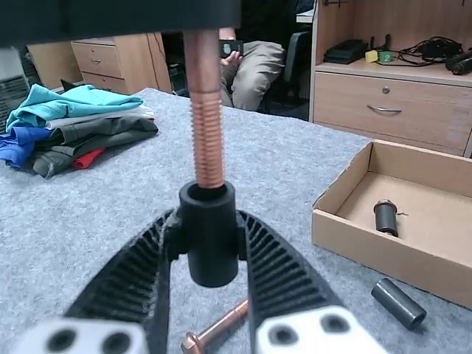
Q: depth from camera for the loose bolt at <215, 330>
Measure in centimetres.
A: 24.1 centimetres.
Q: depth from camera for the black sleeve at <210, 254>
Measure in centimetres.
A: 12.0 centimetres.
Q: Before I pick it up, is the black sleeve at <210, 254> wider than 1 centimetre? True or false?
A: True.
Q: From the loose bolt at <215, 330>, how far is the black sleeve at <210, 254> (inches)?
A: 5.8 inches.
